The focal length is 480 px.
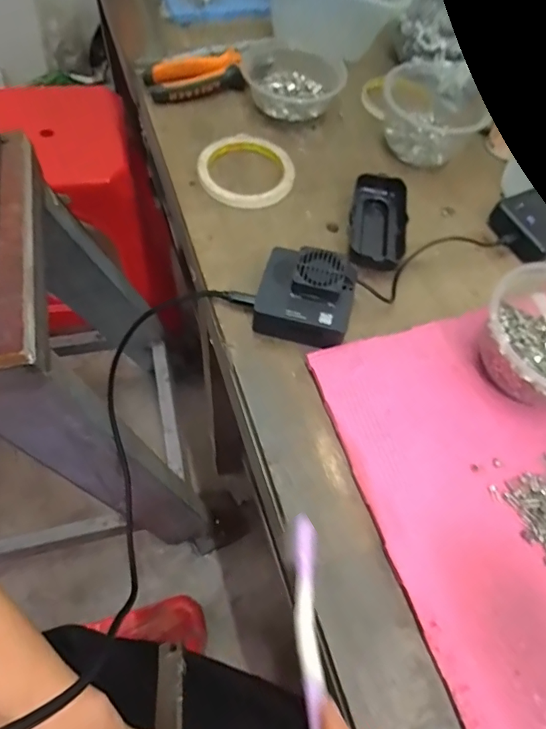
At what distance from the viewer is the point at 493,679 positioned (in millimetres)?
293

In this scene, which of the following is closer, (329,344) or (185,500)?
(329,344)

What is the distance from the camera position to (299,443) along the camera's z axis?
365 mm

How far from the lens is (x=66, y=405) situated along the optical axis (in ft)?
1.754

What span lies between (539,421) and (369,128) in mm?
371

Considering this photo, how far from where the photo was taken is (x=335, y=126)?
0.542m

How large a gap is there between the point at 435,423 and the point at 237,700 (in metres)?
0.349

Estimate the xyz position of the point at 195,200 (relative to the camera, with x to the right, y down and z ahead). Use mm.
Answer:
(-76, -161, 470)

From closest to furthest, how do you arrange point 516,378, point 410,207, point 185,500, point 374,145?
point 516,378
point 410,207
point 374,145
point 185,500

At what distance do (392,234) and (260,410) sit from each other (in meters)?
0.223

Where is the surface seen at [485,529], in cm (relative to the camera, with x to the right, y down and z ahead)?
(14.9, 11.6, 33.5)

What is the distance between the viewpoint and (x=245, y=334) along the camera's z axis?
406 mm

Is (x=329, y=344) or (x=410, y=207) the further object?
(x=410, y=207)

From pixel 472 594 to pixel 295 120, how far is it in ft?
1.588

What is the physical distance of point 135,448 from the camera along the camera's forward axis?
689mm

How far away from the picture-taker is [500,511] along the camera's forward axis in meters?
0.341

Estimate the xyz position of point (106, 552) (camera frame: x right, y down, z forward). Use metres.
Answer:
(-0.331, 0.374, 0.958)

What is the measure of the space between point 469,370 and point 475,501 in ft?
0.359

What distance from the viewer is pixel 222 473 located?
1046mm

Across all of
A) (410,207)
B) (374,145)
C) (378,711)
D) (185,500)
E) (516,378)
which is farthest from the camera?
(185,500)

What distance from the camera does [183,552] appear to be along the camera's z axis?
0.963m

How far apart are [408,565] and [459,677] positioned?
6.7cm
